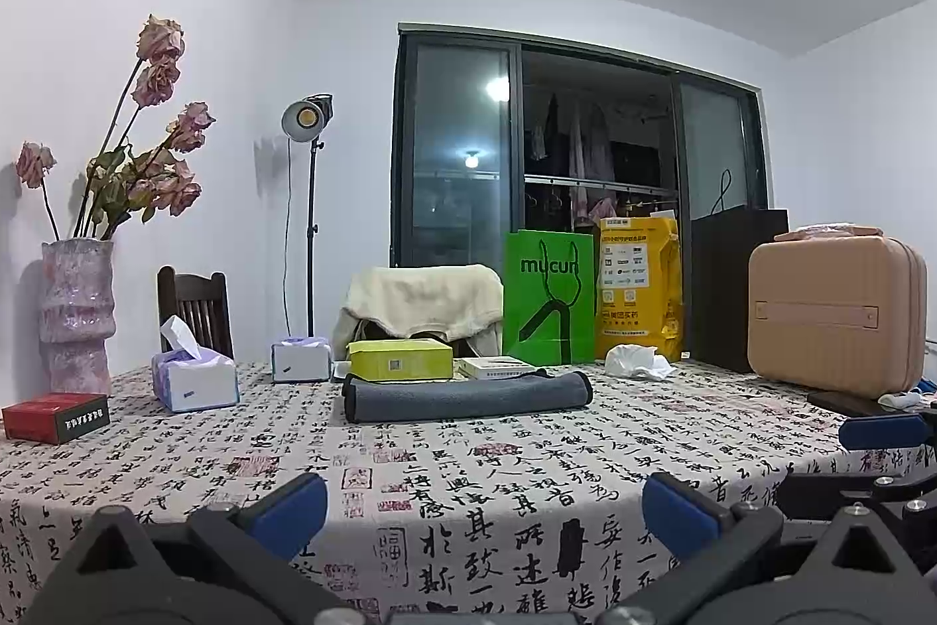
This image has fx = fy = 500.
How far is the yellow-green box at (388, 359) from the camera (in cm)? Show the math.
True size ≈ 16.7 cm
Opposite edges: (350, 361), (452, 358)
Size in the image = sqrt((452 - 350)^2 + (361 - 358)^2) = 102 px
Depth = focal length * true size / size in the image = 500 * 16.7 / 102 = 81.9 cm
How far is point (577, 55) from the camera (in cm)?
246.2
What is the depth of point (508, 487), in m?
0.351
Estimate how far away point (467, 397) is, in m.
0.552
